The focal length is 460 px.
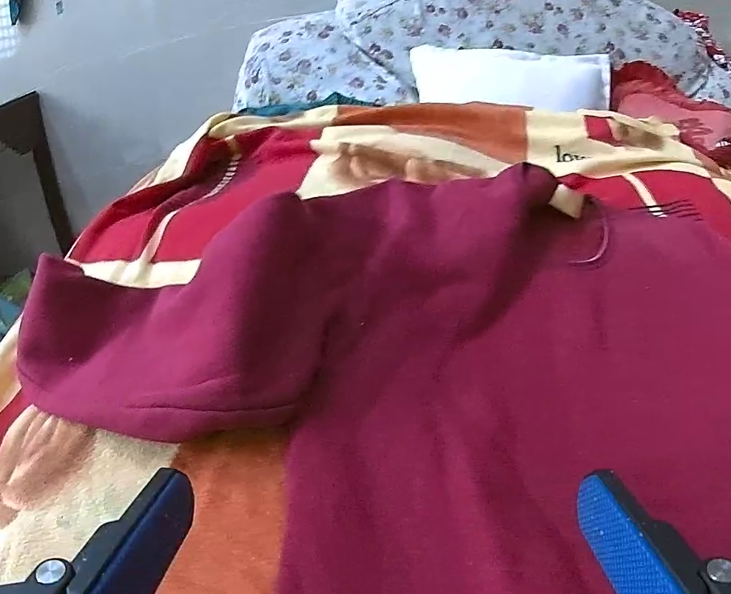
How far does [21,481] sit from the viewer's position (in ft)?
0.647

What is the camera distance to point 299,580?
0.558ft

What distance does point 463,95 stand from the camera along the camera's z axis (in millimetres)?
808

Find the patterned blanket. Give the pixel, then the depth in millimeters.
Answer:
(212, 552), 185 millimeters

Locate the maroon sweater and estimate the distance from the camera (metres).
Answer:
(538,404), 0.242 metres

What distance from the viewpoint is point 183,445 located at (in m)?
0.233

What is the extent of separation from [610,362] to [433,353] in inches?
4.48

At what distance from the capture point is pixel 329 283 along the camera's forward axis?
0.302 meters

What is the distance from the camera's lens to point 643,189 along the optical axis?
1.475 feet

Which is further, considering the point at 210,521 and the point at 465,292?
the point at 465,292

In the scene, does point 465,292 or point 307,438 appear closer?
point 307,438

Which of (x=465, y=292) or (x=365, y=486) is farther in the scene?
(x=465, y=292)

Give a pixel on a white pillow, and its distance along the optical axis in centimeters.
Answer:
(508, 78), 78.8 centimeters

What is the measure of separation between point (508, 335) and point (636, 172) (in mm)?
366

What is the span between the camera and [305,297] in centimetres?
27.0

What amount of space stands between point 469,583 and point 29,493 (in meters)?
0.242

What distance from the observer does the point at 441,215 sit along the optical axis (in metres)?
0.328

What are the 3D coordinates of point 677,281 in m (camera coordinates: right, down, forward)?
(0.236, -0.017, 0.288)

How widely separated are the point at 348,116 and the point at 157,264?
32.1cm

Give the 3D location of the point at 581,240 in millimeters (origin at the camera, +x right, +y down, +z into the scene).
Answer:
(167, -47, 323)
